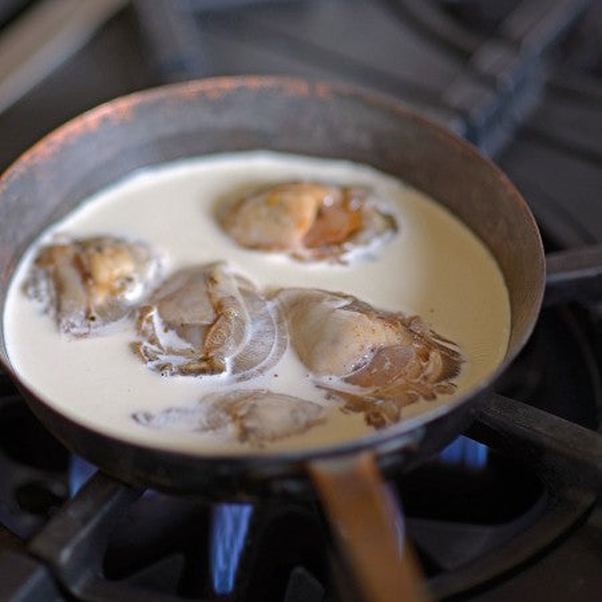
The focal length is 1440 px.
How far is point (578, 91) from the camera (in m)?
0.618
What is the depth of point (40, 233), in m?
0.539
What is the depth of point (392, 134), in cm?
55.4
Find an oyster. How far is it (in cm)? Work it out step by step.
Location: (241, 416)
Edge pixels: (133, 418), (324, 415)
Apparent size = sqrt((324 - 133)^2 + (418 - 415)^2) = 191 px
True size ≈ 6.0 cm
Depth = focal length * true size / apparent size = 1440 * 6.0 / 191 = 45.2 cm
